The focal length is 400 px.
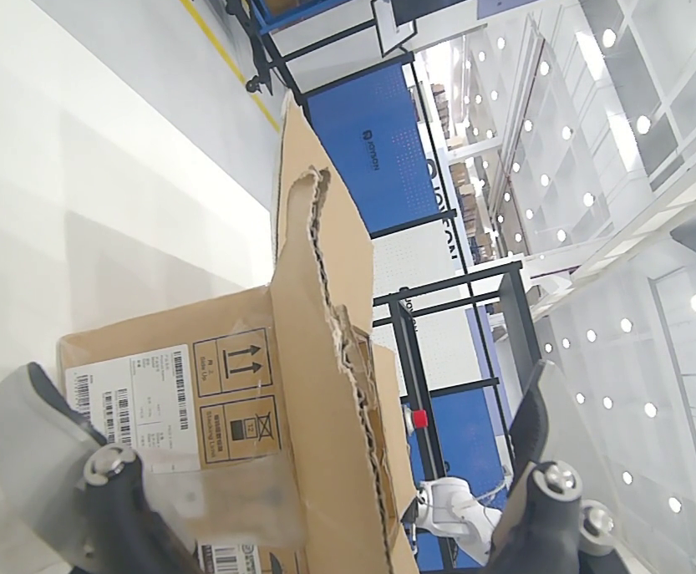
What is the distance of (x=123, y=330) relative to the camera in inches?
9.39

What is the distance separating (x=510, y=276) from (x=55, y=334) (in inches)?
41.95

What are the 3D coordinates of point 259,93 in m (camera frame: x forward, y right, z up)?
(3.052, -0.636, 1.375)

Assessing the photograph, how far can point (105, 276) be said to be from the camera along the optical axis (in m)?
0.315

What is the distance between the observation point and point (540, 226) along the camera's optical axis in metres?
6.101

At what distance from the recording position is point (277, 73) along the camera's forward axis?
365.0 cm

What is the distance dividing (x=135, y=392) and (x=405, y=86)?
4086mm

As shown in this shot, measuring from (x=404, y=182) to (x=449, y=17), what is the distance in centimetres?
131.7

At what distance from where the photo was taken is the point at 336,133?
12.858 ft

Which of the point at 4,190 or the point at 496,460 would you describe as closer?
the point at 4,190

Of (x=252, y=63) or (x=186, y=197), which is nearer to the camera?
(x=186, y=197)

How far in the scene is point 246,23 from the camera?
107.63 inches

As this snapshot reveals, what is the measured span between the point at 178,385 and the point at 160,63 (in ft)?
6.526

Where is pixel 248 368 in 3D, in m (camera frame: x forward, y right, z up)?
(0.197, -0.050, -0.040)

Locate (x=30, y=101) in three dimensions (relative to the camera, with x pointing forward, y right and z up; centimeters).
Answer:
(29.1, -22.7, 13.4)

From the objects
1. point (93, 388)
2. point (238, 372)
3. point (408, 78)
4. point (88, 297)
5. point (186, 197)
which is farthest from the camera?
point (408, 78)

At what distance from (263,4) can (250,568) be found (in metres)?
3.709

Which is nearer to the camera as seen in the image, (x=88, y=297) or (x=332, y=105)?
(x=88, y=297)

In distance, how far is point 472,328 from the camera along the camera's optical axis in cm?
332.1

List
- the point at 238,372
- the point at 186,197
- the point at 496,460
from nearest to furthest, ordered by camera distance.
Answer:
the point at 238,372
the point at 186,197
the point at 496,460

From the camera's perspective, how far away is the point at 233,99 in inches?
100.16

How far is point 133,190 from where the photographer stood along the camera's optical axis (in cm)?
37.9

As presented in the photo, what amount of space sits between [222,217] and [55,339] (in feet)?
1.048
